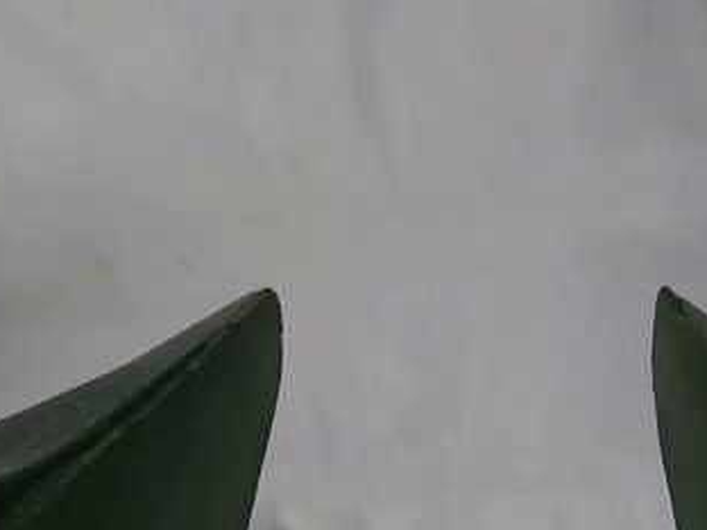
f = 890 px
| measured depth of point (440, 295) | 29.2 centimeters |
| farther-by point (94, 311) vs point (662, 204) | 7.5 centimeters |
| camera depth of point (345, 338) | 30.7 centimeters |
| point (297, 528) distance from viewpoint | 33.0 centimeters |
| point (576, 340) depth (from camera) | 28.0 centimeters |
